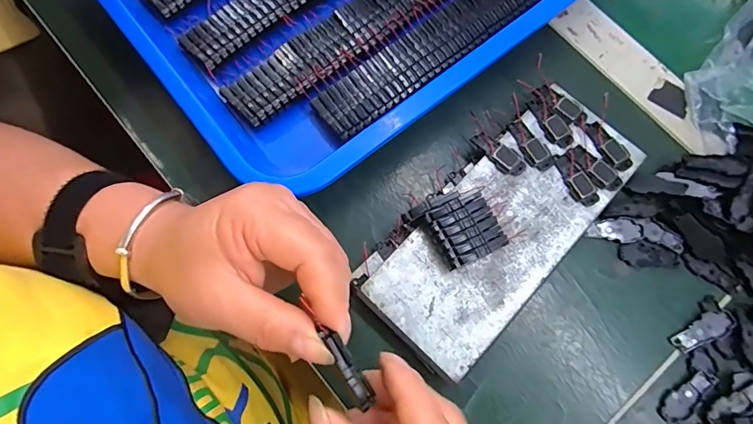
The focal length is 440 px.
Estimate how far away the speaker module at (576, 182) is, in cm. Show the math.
Endpoints: (557, 155), (592, 205)
True size: about 4.0 cm
Size in the image = sqrt((592 - 557)^2 + (205 - 155)^2) = 61 px
Depth = focal length * true size / size in the image = 440 * 4.0 / 61 = 28.9 cm
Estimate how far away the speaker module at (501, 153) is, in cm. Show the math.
Endpoints: (479, 132), (520, 173)
True size: about 3.9 cm
Size in the image = sqrt((520 - 479)^2 + (173 - 132)^2) = 58 px
Depth = focal length * true size / size in the image = 440 * 3.9 / 58 = 29.6 cm
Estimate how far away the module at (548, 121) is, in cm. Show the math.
Endpoints: (532, 99), (567, 146)
True size: about 4.0 cm
Size in the image = sqrt((567 - 532)^2 + (146 - 99)^2) = 59 px
Depth = focal length * true size / size in the image = 440 * 4.0 / 59 = 29.8 cm
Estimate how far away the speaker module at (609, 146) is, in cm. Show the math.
Endpoints: (585, 124), (631, 165)
True size: about 4.1 cm
Size in the image = sqrt((631 - 585)^2 + (165 - 124)^2) = 62 px
Depth = focal length * true size / size in the image = 440 * 4.1 / 62 = 29.1 cm
